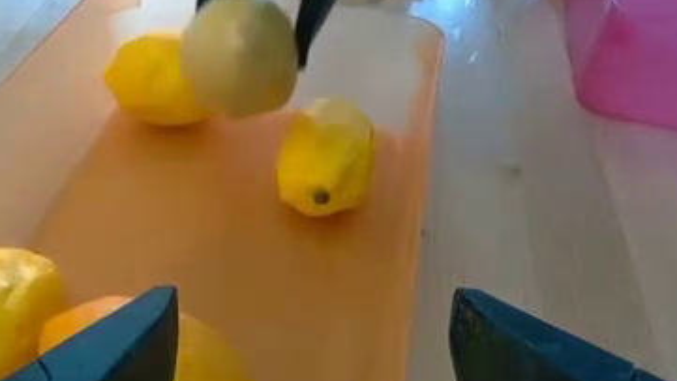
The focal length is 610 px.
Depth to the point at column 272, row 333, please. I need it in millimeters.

251 millimeters

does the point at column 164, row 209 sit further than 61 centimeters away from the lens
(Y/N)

N

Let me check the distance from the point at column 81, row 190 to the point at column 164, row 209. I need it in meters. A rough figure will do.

0.04 meters

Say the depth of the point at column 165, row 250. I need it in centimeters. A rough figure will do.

27 centimeters

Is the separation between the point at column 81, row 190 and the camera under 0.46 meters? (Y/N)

Y

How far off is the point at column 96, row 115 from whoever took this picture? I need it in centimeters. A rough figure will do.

33 centimeters

